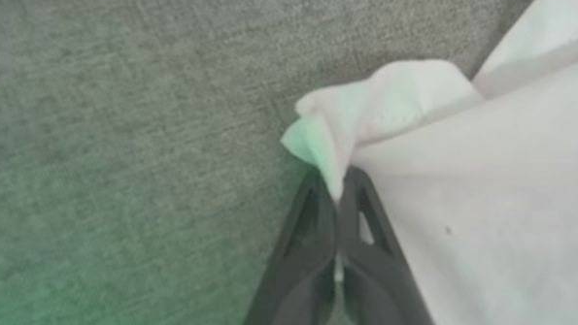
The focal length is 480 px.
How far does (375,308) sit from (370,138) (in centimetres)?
3.7

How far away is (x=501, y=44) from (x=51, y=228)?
0.096m

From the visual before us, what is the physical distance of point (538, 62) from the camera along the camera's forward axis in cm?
10.1

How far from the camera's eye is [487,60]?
0.098 meters

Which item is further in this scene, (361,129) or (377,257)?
(361,129)

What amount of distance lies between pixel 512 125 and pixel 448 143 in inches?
0.61

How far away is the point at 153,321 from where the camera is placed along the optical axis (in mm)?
94

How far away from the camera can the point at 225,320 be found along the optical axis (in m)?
0.095

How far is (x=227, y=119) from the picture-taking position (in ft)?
0.303

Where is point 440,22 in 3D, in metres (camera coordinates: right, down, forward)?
(0.032, -0.029, 0.096)

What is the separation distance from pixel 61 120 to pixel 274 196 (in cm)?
4.1

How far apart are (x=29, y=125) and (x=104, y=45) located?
0.062 ft

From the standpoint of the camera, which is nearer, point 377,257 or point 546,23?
point 377,257

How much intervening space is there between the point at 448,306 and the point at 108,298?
0.213 ft

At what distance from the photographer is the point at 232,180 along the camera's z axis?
0.093 meters

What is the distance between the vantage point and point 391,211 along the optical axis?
0.314 feet

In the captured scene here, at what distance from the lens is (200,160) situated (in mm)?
92

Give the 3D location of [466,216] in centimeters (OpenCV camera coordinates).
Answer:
(3.7, 1.2, 9.9)

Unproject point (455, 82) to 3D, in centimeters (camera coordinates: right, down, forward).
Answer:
(3.5, -1.7, 9.7)

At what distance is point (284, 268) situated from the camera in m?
0.075
